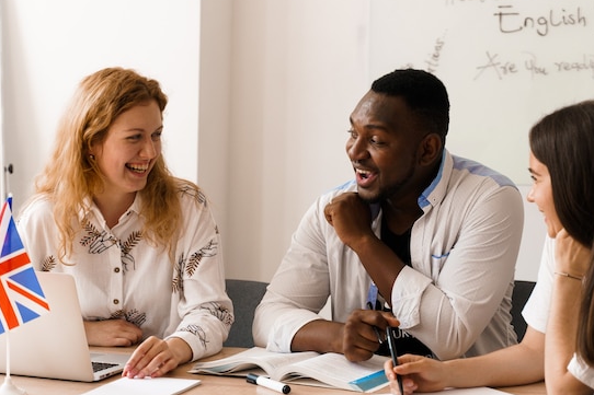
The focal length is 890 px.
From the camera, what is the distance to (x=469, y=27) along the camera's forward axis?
3.43 metres

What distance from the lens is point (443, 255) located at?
88.1 inches

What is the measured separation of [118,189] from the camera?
2.39 m

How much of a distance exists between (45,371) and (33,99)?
6.91 feet

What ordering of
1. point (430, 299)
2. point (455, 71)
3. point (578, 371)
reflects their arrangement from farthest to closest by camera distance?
1. point (455, 71)
2. point (430, 299)
3. point (578, 371)

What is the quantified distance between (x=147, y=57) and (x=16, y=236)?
191cm

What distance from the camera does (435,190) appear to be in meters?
2.28

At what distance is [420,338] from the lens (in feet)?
6.91

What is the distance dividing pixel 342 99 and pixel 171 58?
2.31 feet

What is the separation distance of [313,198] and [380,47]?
680 mm

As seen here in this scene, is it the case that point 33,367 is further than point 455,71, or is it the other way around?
point 455,71

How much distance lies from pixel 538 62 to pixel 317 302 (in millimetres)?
1499

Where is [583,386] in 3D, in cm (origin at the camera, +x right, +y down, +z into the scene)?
(53, 35, 165)

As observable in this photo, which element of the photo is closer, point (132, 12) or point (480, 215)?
point (480, 215)

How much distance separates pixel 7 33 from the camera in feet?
12.3

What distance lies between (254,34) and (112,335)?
6.09ft

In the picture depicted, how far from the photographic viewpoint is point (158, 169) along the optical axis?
2.44 meters

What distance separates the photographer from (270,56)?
12.2 feet

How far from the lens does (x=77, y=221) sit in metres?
2.31

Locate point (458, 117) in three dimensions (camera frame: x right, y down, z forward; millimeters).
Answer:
(632, -313, 3465)

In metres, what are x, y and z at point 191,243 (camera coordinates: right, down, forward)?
(-0.28, 0.12, 2.34)

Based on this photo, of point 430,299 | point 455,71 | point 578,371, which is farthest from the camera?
point 455,71

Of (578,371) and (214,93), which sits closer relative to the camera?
(578,371)
